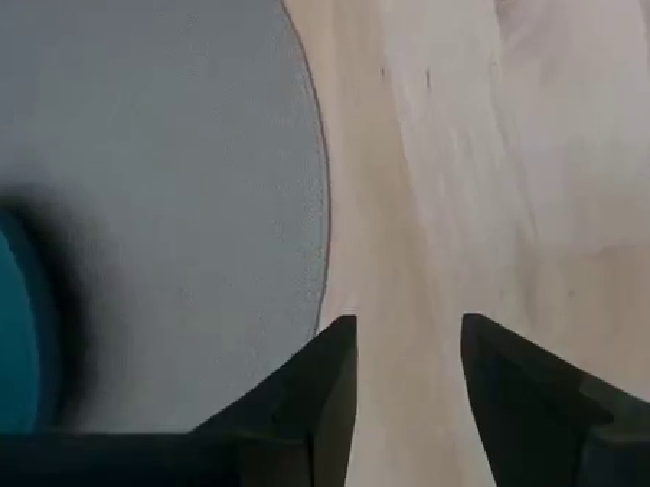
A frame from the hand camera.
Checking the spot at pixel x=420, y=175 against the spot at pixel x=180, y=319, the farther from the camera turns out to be the spot at pixel x=180, y=319.
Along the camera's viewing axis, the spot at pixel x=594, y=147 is 15.4 centimetres out.
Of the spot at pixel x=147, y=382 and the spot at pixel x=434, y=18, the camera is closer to the spot at pixel x=434, y=18.
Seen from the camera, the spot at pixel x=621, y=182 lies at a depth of 15.0 centimetres.
